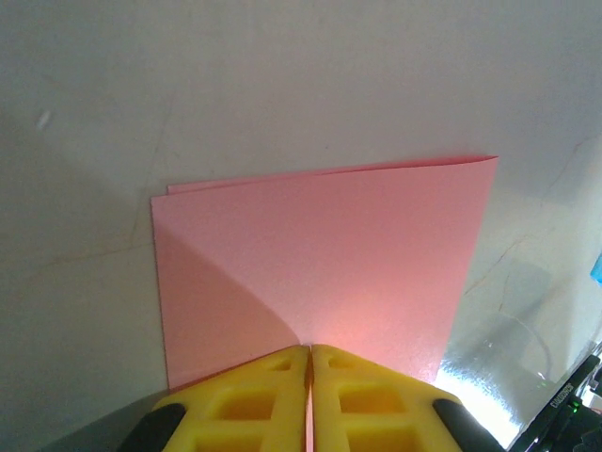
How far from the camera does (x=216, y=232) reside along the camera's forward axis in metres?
0.07

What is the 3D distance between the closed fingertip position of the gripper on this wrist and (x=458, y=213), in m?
0.07

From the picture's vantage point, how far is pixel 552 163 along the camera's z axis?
148mm

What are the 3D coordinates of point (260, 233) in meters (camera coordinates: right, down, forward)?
(-0.008, 0.001, 0.071)

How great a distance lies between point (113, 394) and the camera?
6.4 cm

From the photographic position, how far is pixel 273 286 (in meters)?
0.08

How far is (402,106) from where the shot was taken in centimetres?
8.2

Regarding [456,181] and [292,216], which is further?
[456,181]

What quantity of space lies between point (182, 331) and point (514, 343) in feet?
0.67

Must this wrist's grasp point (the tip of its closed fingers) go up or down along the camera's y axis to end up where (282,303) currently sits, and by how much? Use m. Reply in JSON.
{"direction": "up", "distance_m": 0.018}

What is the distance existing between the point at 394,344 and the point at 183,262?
83 millimetres

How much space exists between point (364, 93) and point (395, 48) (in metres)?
0.01

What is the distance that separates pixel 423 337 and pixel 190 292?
96 millimetres

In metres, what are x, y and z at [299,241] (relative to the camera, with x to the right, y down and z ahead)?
(0.000, 0.003, 0.078)

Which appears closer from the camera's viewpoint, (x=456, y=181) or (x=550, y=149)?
(x=456, y=181)

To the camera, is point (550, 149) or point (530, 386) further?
point (530, 386)

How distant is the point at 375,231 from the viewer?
93mm

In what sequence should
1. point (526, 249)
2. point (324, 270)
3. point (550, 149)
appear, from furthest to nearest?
1. point (526, 249)
2. point (550, 149)
3. point (324, 270)

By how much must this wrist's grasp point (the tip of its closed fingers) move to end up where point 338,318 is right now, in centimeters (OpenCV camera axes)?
(0.8, -1.1, 0.3)

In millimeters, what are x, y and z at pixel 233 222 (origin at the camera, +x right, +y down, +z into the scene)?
(-12, 0, 67)

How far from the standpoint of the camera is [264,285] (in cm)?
7.7

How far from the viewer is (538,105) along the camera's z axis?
12.3cm

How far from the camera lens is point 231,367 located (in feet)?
0.26

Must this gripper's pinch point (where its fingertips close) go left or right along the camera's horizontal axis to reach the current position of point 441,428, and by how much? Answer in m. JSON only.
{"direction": "right", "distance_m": 0.020}

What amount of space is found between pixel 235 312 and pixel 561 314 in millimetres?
268

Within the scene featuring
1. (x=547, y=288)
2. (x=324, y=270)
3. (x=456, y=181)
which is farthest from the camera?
(x=547, y=288)

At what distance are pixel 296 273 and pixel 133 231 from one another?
36mm
